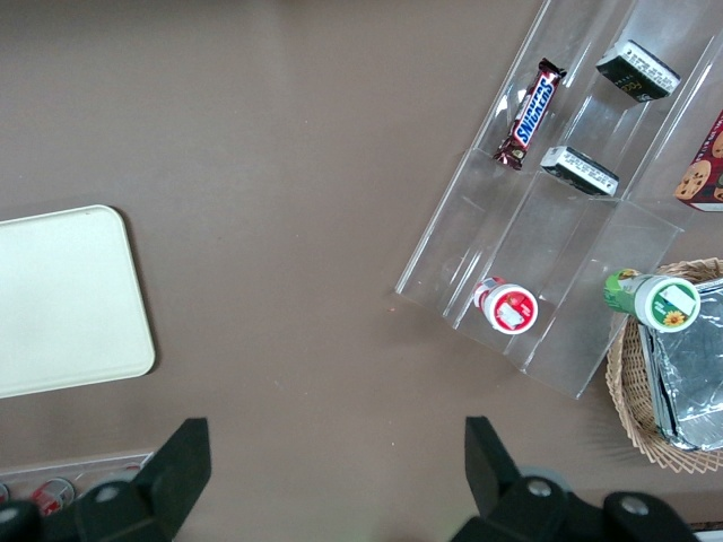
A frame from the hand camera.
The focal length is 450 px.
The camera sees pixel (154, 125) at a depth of 599mm.
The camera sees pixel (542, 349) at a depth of 545mm.
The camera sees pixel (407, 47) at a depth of 587mm.
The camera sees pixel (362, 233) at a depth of 619mm.
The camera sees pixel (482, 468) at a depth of 119mm.
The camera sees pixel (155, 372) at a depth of 647mm.
